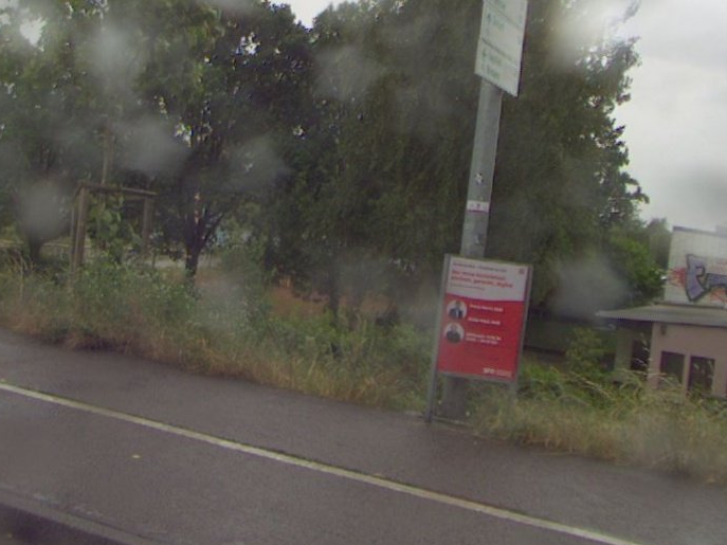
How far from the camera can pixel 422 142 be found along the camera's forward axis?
1332 inches

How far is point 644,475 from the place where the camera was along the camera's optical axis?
7672mm

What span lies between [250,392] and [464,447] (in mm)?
1801

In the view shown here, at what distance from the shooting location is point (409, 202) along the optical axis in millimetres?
33652

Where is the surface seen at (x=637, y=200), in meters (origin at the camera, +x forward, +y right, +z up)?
(55.40, 13.30, 3.52)

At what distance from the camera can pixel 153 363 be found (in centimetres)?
902

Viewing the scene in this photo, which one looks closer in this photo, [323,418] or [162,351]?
[323,418]

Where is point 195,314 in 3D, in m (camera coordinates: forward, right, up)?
(9.70, -1.58, -0.39)

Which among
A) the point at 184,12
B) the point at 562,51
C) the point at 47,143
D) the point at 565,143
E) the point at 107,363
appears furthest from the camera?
the point at 47,143

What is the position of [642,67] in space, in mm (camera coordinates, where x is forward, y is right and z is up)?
(35186, 8658, 6310)

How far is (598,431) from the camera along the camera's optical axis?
8307 mm

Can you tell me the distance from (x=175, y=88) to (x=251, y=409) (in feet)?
14.1

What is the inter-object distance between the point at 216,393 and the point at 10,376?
5.30 feet

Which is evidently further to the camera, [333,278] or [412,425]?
[333,278]

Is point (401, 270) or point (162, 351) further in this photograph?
point (401, 270)

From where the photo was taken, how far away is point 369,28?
109 ft

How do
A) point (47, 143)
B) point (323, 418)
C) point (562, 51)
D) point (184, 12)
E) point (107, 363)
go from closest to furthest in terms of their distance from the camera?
point (323, 418), point (107, 363), point (184, 12), point (562, 51), point (47, 143)

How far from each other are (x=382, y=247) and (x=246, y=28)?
33.0ft

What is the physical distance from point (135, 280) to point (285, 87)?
106ft

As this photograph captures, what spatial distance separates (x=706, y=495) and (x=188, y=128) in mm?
35023

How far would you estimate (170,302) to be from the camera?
31.9 ft

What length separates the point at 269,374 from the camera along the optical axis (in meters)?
9.00

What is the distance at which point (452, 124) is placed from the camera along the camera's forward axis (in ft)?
109
